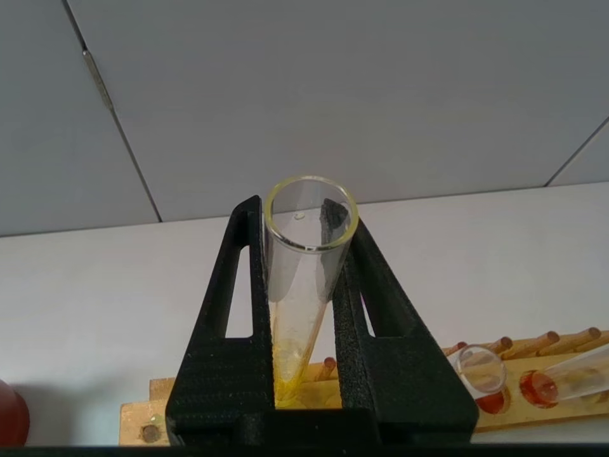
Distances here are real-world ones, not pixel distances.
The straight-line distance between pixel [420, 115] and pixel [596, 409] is 226 mm.
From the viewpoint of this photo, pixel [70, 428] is 304 mm away.
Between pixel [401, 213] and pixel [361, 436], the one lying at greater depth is pixel [401, 213].
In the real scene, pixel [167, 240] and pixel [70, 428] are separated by 180 mm, point to point.
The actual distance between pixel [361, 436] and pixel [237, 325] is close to 306 mm.
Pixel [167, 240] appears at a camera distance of 399 mm.
